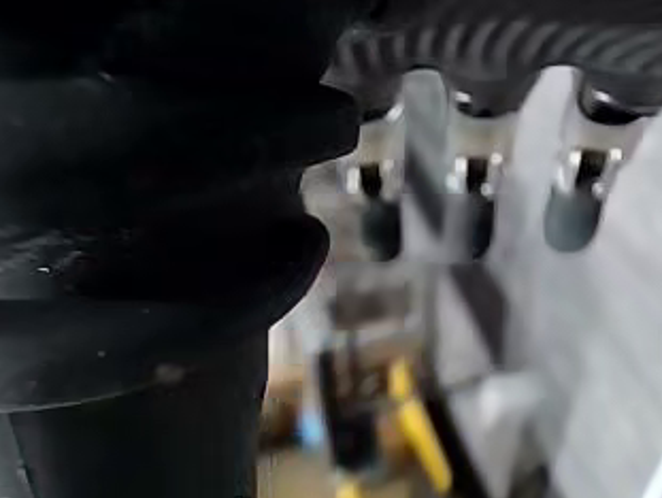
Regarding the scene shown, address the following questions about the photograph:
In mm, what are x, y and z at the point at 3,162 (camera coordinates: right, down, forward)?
(-25, -6, 54)

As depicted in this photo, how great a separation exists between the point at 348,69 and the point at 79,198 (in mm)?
59

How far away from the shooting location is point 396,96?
0.445 feet

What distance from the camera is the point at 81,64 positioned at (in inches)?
2.14

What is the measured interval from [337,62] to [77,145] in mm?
56

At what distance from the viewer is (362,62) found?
0.099m

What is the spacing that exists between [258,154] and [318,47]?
0.013 m

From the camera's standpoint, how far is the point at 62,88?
54 mm

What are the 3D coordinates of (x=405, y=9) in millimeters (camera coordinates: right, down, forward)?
(8, -25, 71)

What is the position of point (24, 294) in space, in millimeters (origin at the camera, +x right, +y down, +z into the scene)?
(-28, 5, 62)

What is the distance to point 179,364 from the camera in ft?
0.219

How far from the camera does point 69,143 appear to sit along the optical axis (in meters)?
0.055

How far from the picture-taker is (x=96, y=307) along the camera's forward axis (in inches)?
2.46

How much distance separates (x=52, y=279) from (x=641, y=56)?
3.35 inches

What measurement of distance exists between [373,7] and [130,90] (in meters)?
0.027

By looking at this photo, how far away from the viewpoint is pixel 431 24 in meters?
0.088

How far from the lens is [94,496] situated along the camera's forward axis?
0.071 metres
